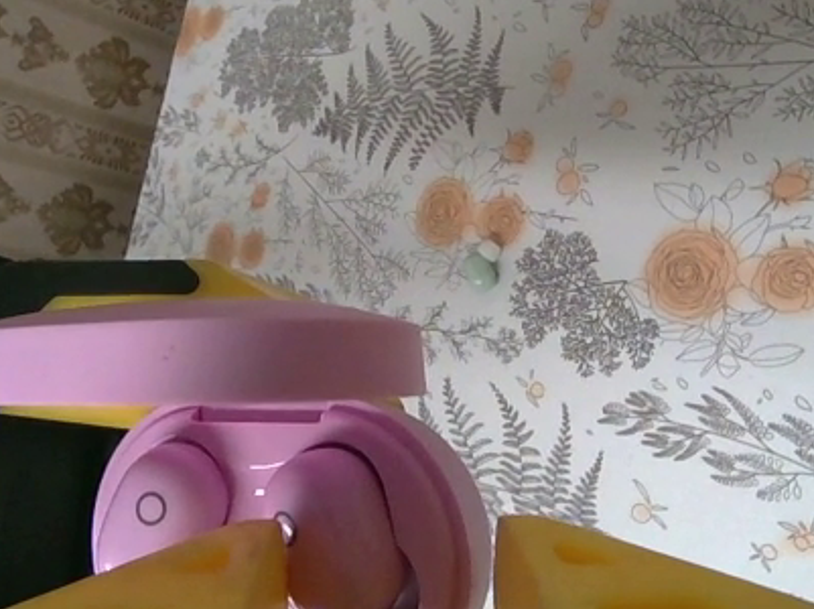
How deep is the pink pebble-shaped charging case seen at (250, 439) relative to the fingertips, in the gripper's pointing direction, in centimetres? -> Still 1.5 centimetres.
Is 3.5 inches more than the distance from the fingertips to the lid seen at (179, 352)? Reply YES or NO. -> YES
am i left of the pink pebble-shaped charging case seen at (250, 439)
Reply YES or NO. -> NO
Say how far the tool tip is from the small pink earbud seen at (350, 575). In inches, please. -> 0.2 inches in a straight line.
